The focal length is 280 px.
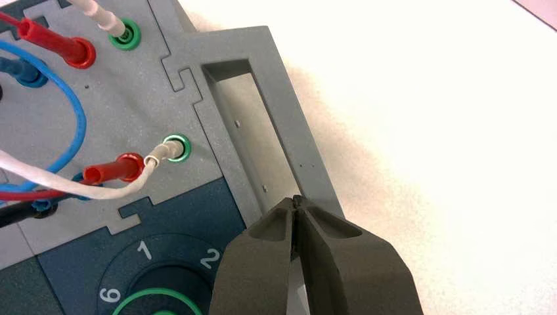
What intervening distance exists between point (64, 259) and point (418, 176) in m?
0.238

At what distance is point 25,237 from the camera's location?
0.129 metres

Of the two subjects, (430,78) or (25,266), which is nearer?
(25,266)

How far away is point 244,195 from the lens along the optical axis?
130 mm

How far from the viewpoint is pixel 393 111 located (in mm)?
219

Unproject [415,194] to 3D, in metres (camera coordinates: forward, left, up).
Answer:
(0.226, -0.115, -0.029)

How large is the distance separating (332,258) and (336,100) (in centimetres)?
16.0

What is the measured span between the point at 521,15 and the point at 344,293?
273 mm

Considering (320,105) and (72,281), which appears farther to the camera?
(320,105)

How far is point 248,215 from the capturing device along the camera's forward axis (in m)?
0.131

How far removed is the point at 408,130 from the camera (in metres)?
0.221

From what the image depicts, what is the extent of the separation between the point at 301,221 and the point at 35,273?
0.128 meters

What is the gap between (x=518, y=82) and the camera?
22.2 cm

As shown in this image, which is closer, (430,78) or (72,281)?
(72,281)

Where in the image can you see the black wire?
[16,213]

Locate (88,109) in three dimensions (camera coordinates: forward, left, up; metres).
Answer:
(0.126, 0.084, 0.022)

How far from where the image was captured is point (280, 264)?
0.240ft

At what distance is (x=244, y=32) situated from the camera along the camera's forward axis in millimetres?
126
